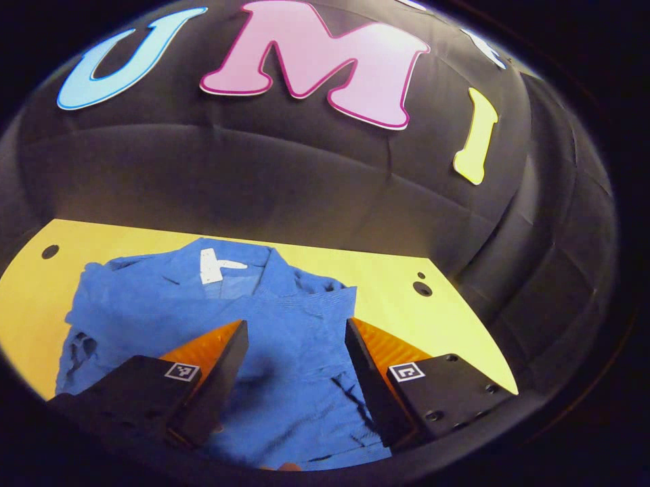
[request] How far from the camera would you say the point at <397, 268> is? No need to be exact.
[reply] The point at <397, 268> sits about 0.51 metres away.
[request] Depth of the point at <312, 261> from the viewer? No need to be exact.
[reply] Looks like 0.44 metres.
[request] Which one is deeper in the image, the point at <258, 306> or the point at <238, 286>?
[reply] the point at <238, 286>
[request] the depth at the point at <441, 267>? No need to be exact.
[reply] 0.65 metres or so.
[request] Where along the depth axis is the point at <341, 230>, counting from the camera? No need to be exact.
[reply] About 0.46 metres.
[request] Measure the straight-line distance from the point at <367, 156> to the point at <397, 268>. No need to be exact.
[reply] Around 0.31 metres, point to point.
